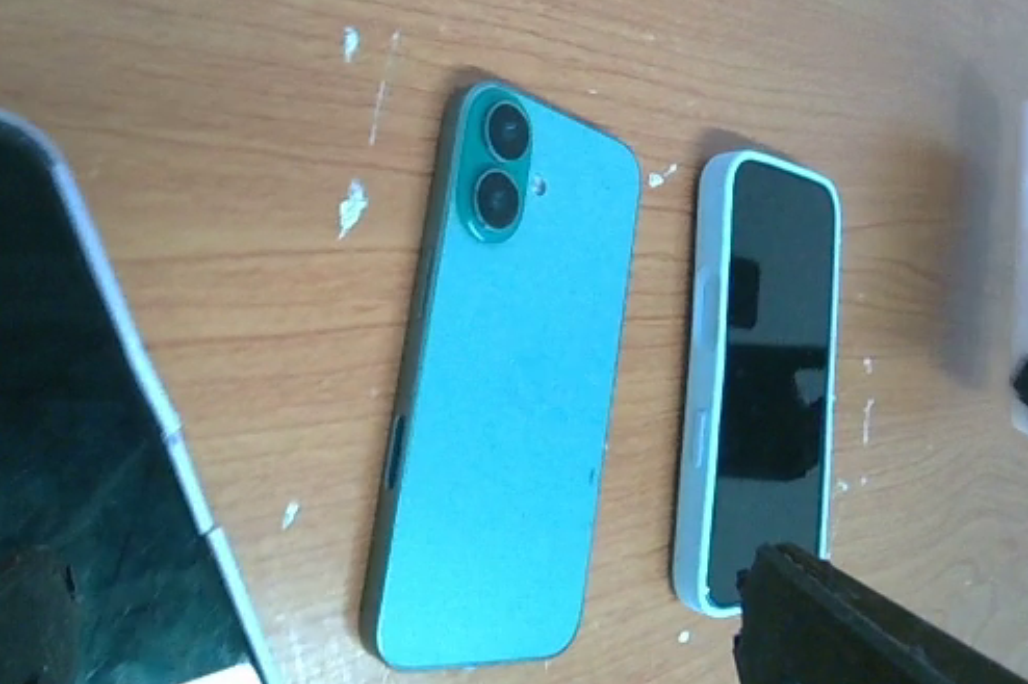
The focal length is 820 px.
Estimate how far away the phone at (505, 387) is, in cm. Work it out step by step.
Physical span ≈ 14.5 cm
Opposite edges: (463, 663), (550, 106)
Span in the image = √((550 − 463)² + (663 − 106)²) = 564 px
Distance from the camera = focal length × physical span / span in the image = 820 × 14.5 / 564 = 21.1 cm
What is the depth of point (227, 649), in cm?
16.0
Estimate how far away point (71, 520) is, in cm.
14.2
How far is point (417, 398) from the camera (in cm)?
19.3
